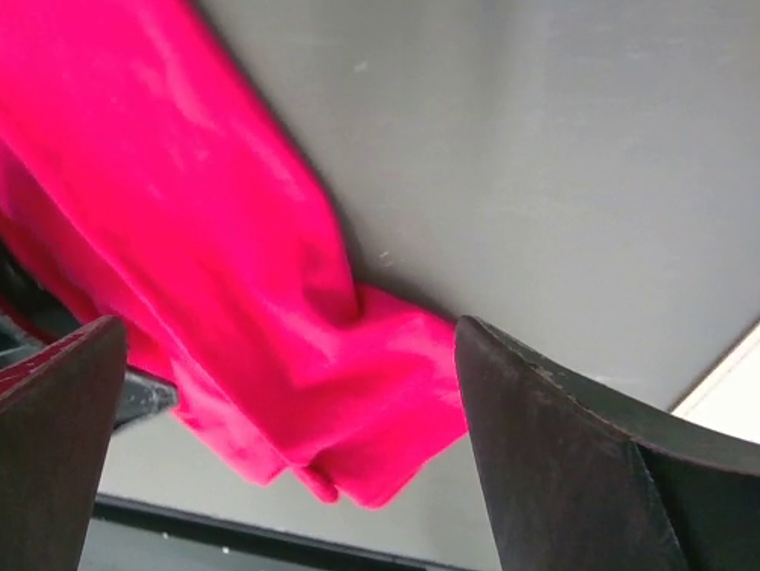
hand lined up w/ the cloth at [3, 14] to within 5 cm?
No
Give me the depth of the cloth at [3, 14].
24.4 cm
